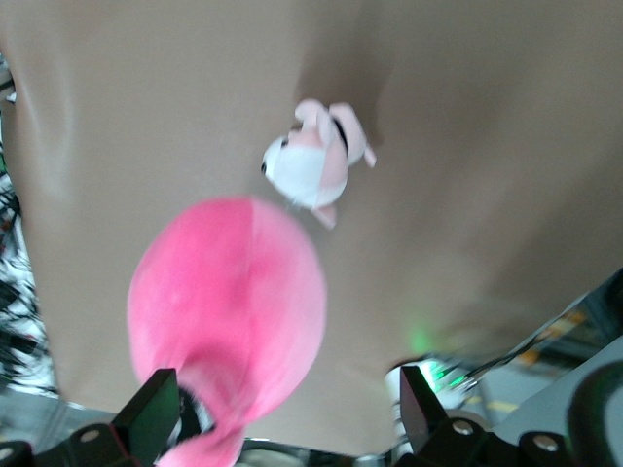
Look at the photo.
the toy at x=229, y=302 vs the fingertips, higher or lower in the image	higher
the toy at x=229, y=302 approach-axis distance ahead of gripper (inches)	3.0
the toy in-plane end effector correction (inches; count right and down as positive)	(-1.6, -0.4)
